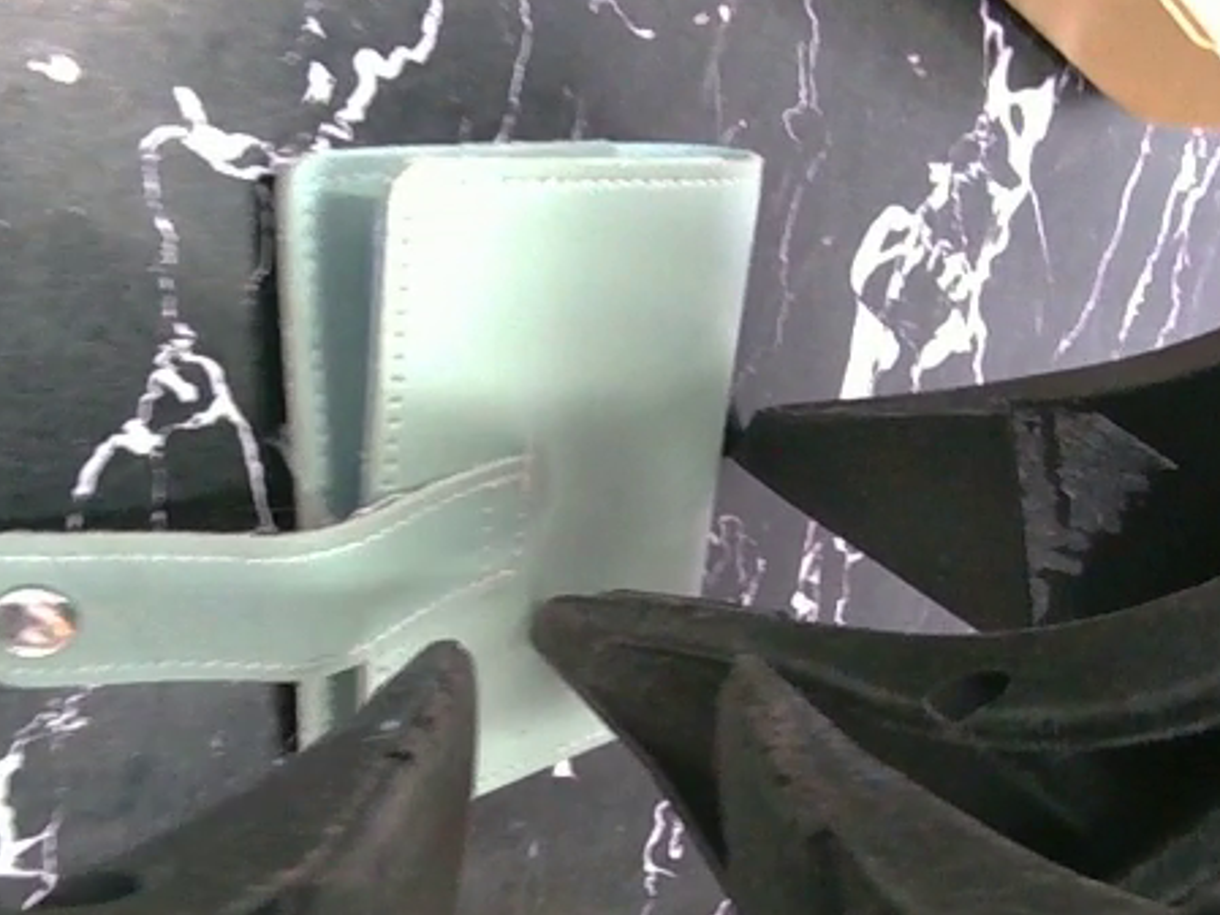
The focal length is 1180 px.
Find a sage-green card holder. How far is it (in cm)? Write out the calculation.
Position in the image: (506, 275)
Edges: (292, 681), (413, 146)
Size in pixels = sqrt((413 - 292)^2 + (681 - 146)^2) = 549 px
Physical size: about 7.4 cm
Depth = focal length * physical size / size in pixels = 1180 * 7.4 / 549 = 15.9 cm
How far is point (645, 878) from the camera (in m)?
0.27
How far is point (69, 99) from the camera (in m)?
0.13
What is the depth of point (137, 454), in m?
0.15
